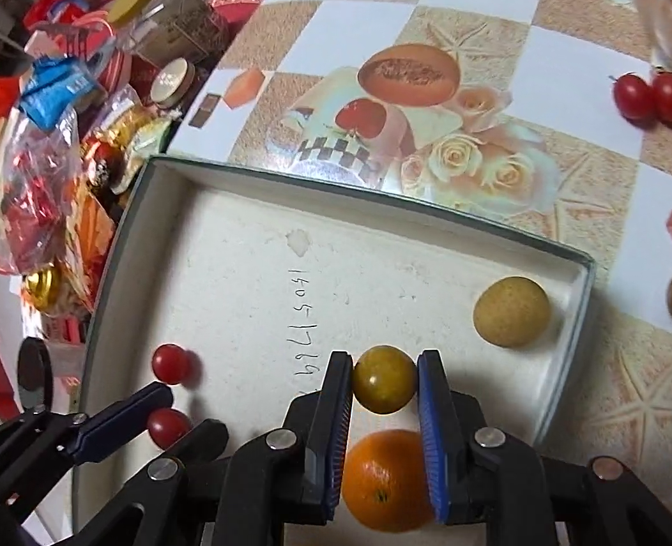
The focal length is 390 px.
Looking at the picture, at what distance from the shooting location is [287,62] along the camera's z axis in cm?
20.9

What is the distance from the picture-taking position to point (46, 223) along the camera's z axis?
430mm

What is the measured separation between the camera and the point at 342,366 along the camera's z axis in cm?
11.2

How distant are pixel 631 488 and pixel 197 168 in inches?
7.89

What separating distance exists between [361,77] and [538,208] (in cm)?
11.2

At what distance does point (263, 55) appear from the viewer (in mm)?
221

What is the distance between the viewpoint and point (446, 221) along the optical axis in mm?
126

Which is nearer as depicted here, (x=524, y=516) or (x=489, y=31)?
(x=524, y=516)

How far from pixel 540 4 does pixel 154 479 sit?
0.826 feet

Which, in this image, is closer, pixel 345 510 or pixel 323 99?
pixel 345 510

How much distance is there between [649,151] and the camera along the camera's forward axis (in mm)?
122

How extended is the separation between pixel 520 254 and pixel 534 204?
0.110ft

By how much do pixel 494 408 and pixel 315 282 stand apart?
0.295ft

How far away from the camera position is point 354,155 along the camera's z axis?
0.177m

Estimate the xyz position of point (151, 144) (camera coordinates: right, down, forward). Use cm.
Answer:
(-22.3, -14.9, 41.3)

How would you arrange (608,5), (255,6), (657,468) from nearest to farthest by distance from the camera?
(657,468) < (608,5) < (255,6)

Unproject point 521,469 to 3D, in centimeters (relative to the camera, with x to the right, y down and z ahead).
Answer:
(3.5, 3.9, 6.3)

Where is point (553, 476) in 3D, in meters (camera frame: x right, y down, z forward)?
(0.044, 0.043, 0.065)

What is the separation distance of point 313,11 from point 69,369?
418mm

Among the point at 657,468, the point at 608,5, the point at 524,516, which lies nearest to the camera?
the point at 524,516

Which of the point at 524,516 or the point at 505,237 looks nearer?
the point at 524,516

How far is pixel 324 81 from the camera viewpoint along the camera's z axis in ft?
0.638

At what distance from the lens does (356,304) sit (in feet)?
0.526
